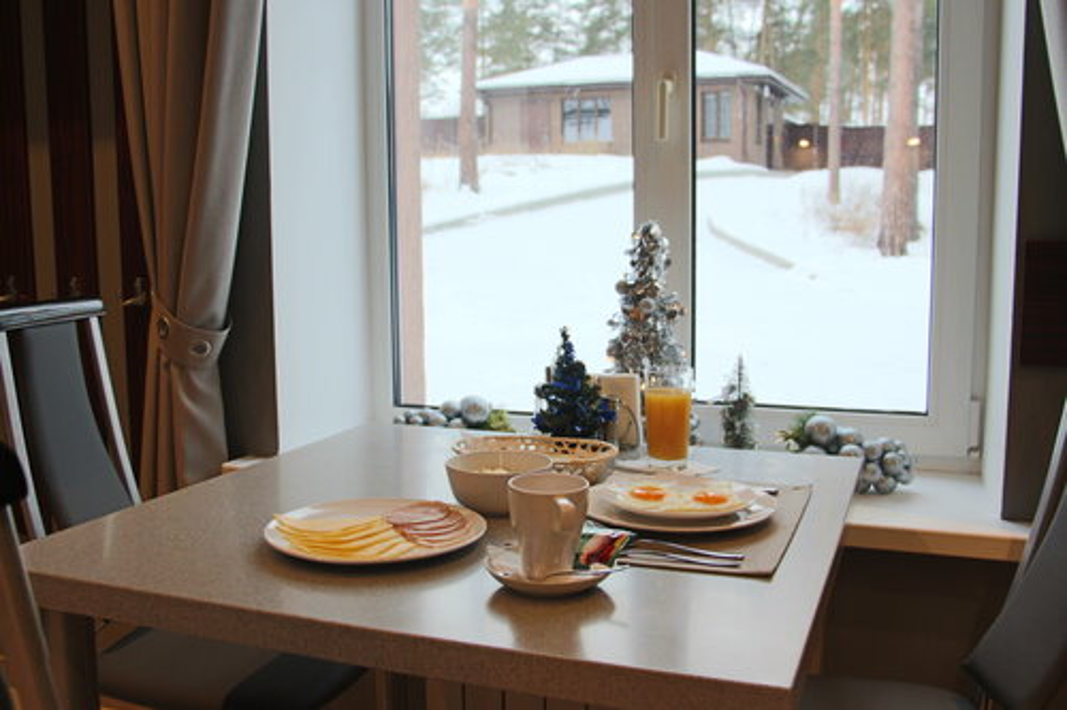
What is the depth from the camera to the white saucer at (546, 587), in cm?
106.0
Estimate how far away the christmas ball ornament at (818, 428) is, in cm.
211.9
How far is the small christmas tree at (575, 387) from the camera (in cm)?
170.0
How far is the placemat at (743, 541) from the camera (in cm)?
127.1
